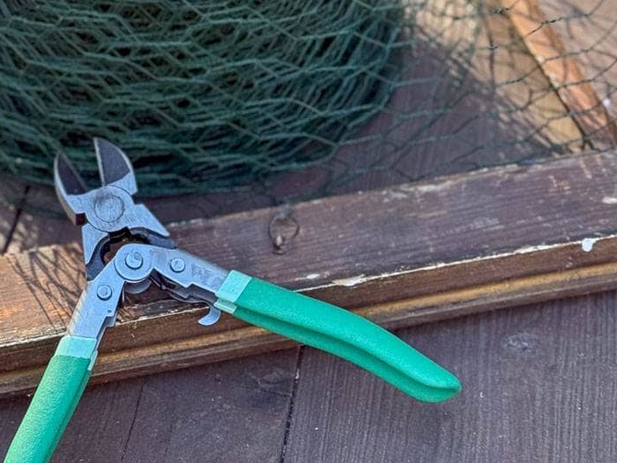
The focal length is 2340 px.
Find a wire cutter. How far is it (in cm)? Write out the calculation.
Position in the image: (191, 281)
Endpoints: (7, 451), (357, 314)
Apparent span = √((357 − 7)² + (451 − 314)²) = 376 px
Real span ≈ 12.6 cm
Distance from the camera = focal length × real span / apparent span = 2340 × 12.6 / 376 = 78.4 cm
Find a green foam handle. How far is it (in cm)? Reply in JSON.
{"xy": [32, 456], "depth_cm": 76.1}
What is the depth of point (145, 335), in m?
0.808
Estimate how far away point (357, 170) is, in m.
0.917
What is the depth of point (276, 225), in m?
0.835
